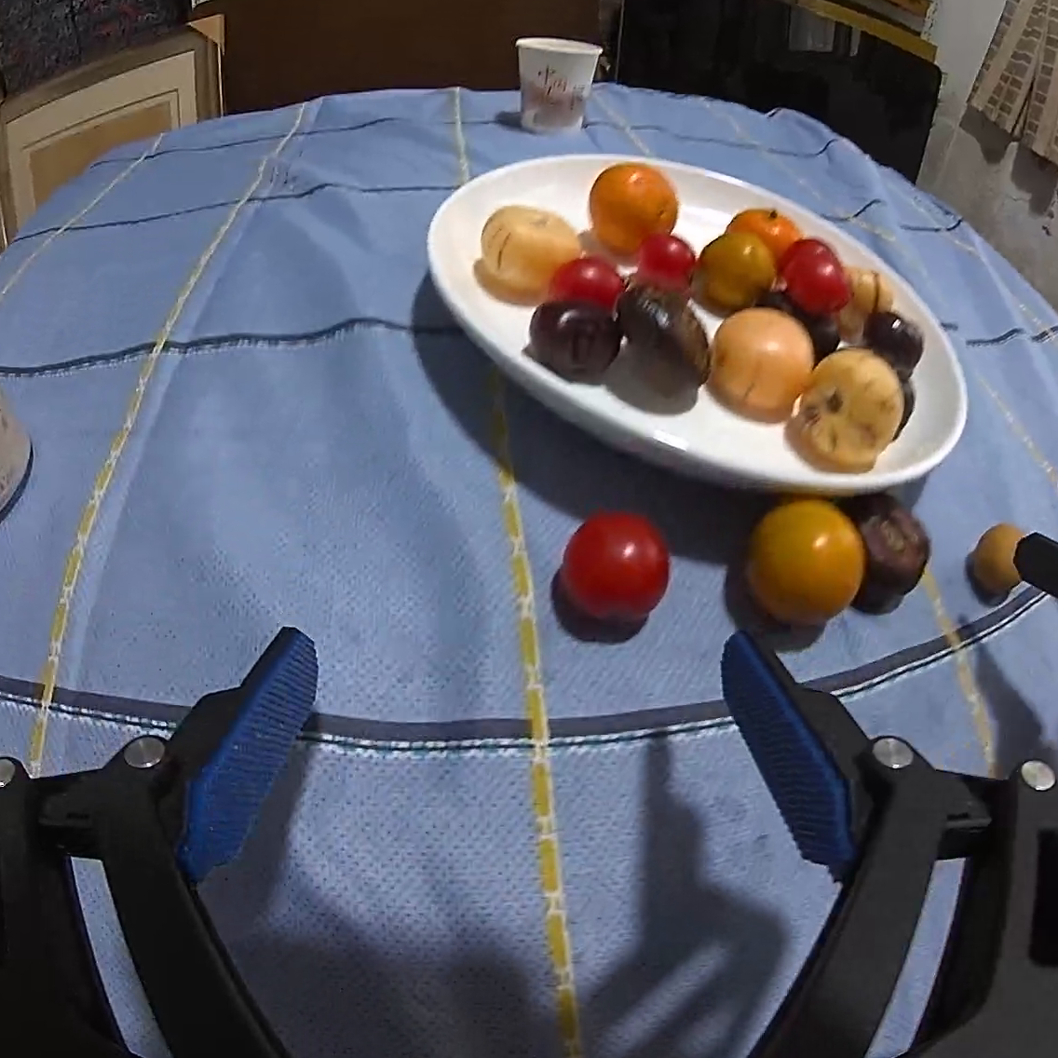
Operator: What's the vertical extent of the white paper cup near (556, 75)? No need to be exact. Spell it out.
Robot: eight centimetres
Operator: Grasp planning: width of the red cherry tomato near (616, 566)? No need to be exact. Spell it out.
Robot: three centimetres
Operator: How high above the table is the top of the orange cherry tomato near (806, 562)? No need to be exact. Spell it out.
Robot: three centimetres
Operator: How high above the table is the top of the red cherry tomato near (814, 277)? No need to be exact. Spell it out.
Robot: six centimetres
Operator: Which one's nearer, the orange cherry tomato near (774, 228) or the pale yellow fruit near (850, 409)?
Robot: the pale yellow fruit
